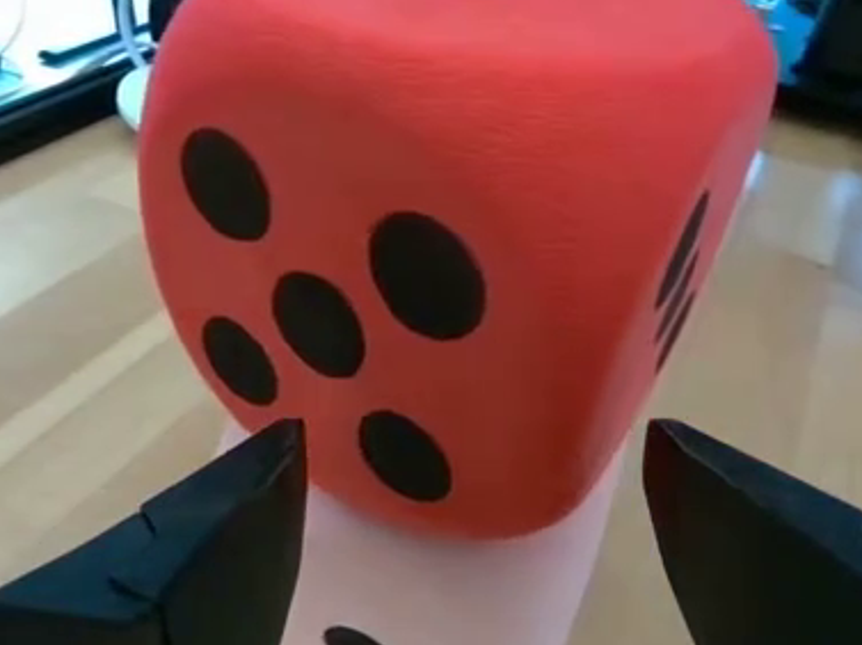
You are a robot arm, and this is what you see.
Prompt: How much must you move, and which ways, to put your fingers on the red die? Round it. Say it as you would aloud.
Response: Left: zero centimetres, up: five centimetres, back: one centimetre

